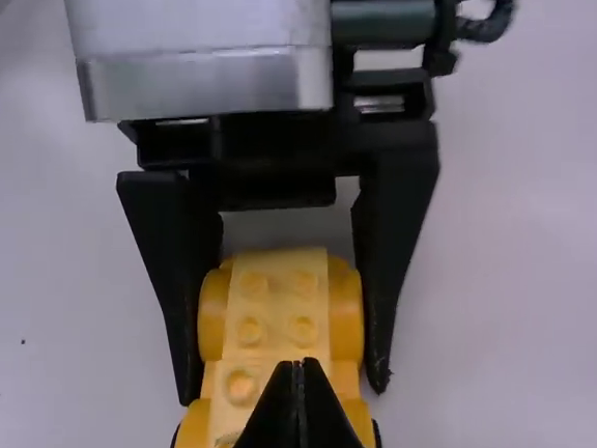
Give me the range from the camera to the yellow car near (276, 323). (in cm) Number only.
12.5
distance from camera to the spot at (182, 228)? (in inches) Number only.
5.0
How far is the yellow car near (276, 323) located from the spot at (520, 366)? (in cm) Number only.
9.9
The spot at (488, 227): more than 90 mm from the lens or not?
yes
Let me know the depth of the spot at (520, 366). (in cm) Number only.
15.3
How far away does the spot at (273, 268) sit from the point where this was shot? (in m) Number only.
0.138
